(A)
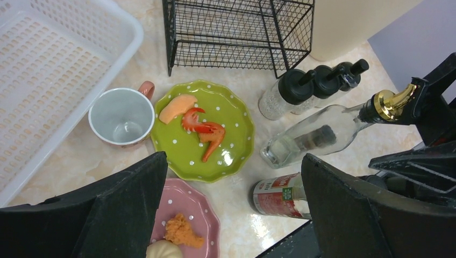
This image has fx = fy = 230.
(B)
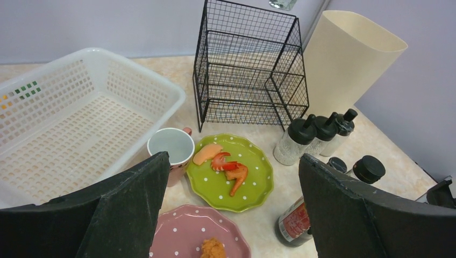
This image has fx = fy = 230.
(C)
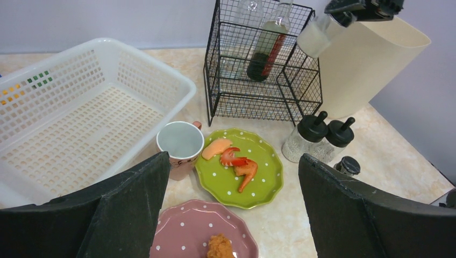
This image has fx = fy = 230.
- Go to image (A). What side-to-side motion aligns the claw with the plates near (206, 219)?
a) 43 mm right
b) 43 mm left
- b
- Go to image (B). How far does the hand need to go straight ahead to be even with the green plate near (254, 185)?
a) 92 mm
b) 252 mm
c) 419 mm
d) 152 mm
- d
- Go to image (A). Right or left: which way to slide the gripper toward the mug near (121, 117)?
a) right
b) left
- b
